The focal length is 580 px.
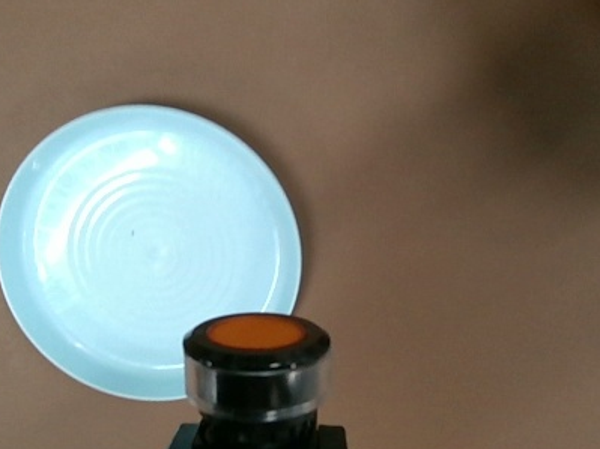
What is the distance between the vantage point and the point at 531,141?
366 mm

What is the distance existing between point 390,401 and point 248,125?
209mm

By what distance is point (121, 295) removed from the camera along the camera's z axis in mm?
371

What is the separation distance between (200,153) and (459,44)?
0.550ft

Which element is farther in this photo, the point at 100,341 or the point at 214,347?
the point at 100,341

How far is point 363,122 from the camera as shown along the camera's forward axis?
0.360 metres

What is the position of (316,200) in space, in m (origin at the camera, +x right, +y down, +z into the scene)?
(0.010, -0.015, 0.368)

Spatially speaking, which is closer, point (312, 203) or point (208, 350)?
point (208, 350)

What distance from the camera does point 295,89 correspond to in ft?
1.164

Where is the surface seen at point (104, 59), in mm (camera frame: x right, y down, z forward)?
(-115, -97, 347)

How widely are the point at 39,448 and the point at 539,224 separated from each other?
0.371 meters

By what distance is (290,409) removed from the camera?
0.127 m

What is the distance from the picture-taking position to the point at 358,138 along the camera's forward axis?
1.188 ft

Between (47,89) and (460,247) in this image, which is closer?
(47,89)

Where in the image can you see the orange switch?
(256, 373)

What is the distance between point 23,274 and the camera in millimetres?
361

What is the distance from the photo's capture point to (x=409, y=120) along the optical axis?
361 mm

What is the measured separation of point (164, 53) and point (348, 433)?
0.278 meters
